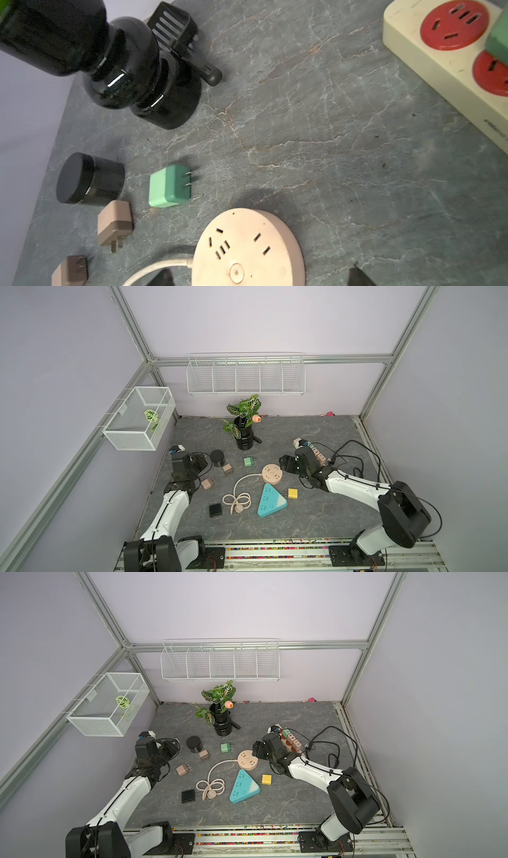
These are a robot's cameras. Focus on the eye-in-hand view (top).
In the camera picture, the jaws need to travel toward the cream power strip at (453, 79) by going up.
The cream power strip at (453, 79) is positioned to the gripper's right.
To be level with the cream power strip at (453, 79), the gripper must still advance 9.6 centimetres.
